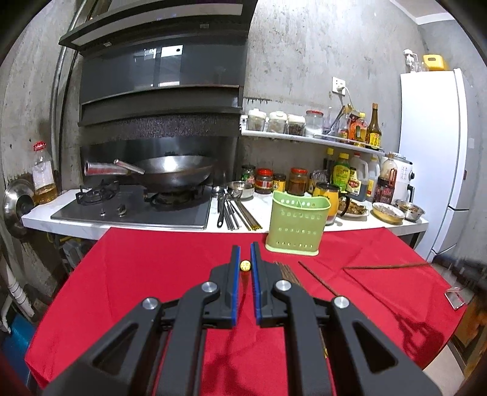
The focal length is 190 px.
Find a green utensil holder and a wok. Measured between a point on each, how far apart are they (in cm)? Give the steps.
Green utensil holder: at (298, 219), depth ≈ 42.0 cm
Wok: at (158, 178), depth ≈ 54.0 cm
Gap across the image ≈ 41.0 cm
Depth gap = 54.0 - 42.0 = 12.0 cm
Straight-line distance = sqrt(gap across the image^2 + depth gap^2) = sqrt(41.0^2 + 12.0^2) = 42.7 cm
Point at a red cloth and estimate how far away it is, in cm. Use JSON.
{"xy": [129, 266], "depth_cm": 35.1}
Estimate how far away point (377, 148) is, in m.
0.79
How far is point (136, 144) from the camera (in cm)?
79.8
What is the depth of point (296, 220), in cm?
42.2
